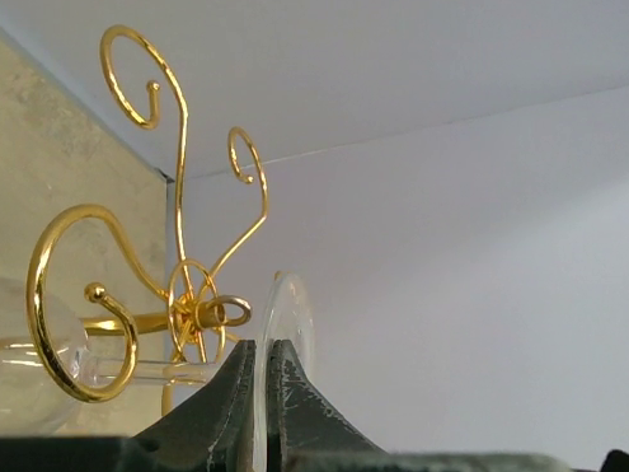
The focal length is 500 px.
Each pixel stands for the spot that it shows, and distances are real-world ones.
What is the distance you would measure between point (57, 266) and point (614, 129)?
0.85 meters

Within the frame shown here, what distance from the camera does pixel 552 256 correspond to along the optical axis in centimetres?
77.6

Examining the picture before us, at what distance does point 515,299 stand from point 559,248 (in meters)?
0.11

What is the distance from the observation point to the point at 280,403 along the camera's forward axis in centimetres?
9.2

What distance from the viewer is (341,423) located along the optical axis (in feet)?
0.27

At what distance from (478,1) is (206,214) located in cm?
56.1

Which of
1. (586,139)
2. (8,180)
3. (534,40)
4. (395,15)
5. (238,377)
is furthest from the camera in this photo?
(586,139)

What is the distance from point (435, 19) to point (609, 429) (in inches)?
23.90

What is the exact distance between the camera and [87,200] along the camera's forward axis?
67.3 cm

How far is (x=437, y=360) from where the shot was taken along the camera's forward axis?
0.76m

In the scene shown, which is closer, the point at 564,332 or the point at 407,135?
the point at 564,332

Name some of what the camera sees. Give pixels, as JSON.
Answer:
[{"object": "stem", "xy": [154, 370]}, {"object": "bowl", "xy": [1, 384]}]

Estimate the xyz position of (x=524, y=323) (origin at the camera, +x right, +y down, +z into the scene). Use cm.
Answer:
(31.7, 13.3, 75.3)

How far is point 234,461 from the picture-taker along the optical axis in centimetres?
6.6

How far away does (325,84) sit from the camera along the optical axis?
0.76 metres

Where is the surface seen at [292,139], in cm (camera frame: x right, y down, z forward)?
(-3.9, -16.9, 88.6)

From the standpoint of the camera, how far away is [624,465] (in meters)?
0.31

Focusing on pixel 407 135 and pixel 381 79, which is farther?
pixel 407 135
